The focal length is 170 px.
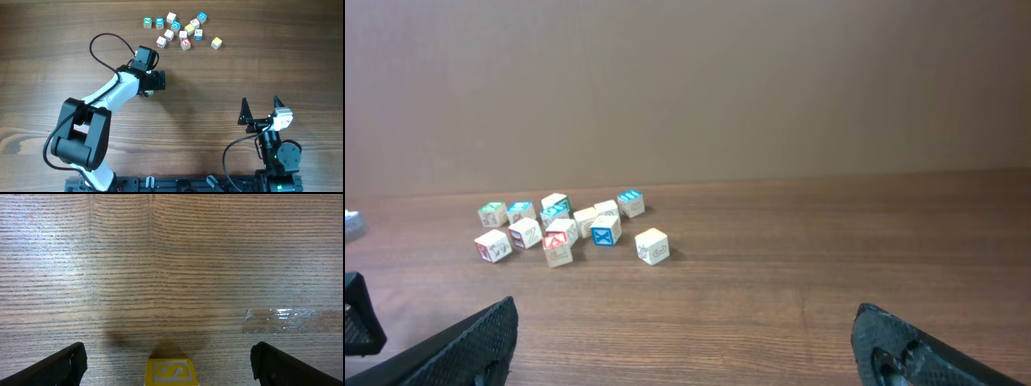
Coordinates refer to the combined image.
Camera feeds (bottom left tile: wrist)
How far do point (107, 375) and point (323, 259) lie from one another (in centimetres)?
17.1

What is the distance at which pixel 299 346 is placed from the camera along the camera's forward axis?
0.13 m

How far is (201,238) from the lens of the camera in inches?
4.50

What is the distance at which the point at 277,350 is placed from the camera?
0.261 feet

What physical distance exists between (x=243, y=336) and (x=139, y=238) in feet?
0.32

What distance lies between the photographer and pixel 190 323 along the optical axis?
11.8cm

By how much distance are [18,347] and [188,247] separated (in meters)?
0.13

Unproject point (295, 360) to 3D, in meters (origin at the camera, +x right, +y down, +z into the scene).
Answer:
(0.051, 0.029, 0.070)

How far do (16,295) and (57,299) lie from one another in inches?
0.99

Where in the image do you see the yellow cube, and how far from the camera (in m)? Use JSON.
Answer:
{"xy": [171, 373], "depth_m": 0.102}

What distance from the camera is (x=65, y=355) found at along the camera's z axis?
77 millimetres

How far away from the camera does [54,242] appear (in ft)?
0.35

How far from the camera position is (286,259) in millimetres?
120

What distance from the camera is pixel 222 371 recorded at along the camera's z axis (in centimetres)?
12.4

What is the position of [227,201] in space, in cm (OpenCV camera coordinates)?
(3.7, -5.9, 11.5)
